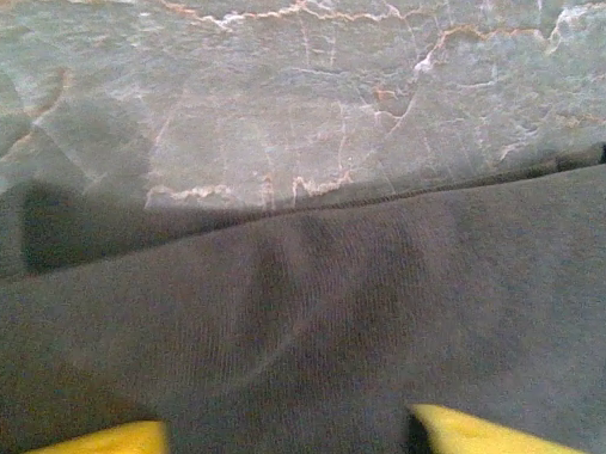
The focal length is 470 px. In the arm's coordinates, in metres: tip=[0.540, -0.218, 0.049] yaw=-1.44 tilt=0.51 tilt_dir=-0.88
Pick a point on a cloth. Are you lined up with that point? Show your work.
Cloth: at (279, 333)
Spot straight below the gripper: (254, 396)
Offset right in the picture ≈ 0.008 m
Offset up in the picture ≈ 0.012 m
Picture right, in the arm's axes = (cos(yaw), sin(yaw)) = (cos(-1.44), sin(-1.44)) = (0.130, -0.991)
Picture up, in the arm's axes = (-sin(yaw), cos(yaw)) = (0.991, 0.130)
Move = offset right · picture right + offset up · picture up = 0.008 · (0.130, -0.991) + 0.012 · (0.991, 0.130) = (0.013, -0.006) m
New position = tip + move = (0.540, -0.218) + (0.013, -0.006) = (0.553, -0.224) m
Length of the move = √(0.013² + (-0.006)²) = 0.014 m
Lined up (within 0.02 m)? 0.014 < 0.02, so yes
